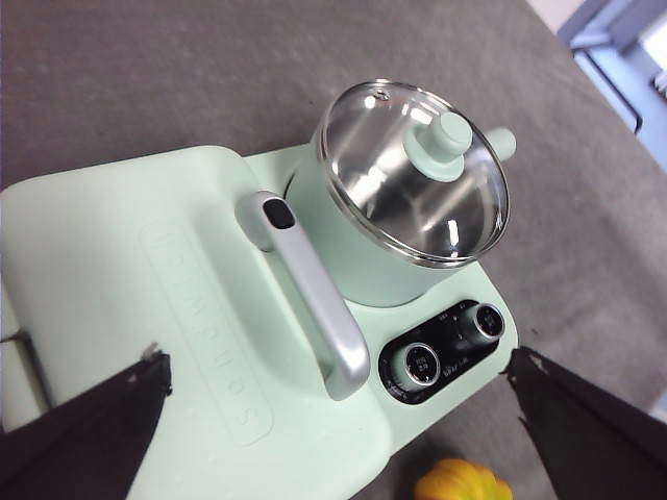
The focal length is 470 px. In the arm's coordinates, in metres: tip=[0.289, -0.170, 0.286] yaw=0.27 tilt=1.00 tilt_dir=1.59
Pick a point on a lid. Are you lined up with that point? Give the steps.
Lid: at (413, 171)
Where the gripper would land, going straight down: (230, 473)
Offset right in the picture: about 0.089 m
Offset up in the picture: about 0.183 m
Picture right, in the arm's axes = (cos(yaw), sin(yaw)) = (cos(0.27), sin(0.27)) = (0.964, 0.267)
Picture up, in the arm's axes = (-sin(yaw), cos(yaw)) = (-0.267, 0.964)
Move = offset right * picture right + offset up * picture up = 0.089 * (0.964, 0.267) + 0.183 * (-0.267, 0.964) = (0.037, 0.200) m
New position = tip + move = (0.289, -0.170) + (0.037, 0.200) = (0.326, 0.030) m
Distance to move = sqrt(0.037^2 + 0.200^2) = 0.203 m
Lined up (within 0.02 m)? 0.203 >= 0.02, so no
